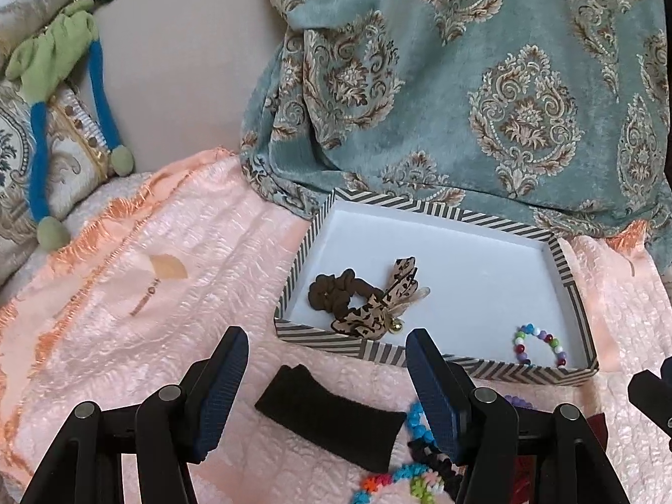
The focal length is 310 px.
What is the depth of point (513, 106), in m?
0.38
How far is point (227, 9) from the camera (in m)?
0.41
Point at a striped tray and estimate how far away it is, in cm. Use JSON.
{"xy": [328, 340], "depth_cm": 25.5}
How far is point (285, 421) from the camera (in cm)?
20.6
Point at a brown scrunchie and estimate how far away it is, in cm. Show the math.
Location: (330, 293)
Opposite edges: (311, 307), (362, 279)
Size in pixels = √((362 − 311)² + (307 − 279)²) = 58 px
Real size ≈ 5.7 cm
Distance = focal length × real size ÷ size in pixels = 310 × 5.7 ÷ 58 = 30.5 cm
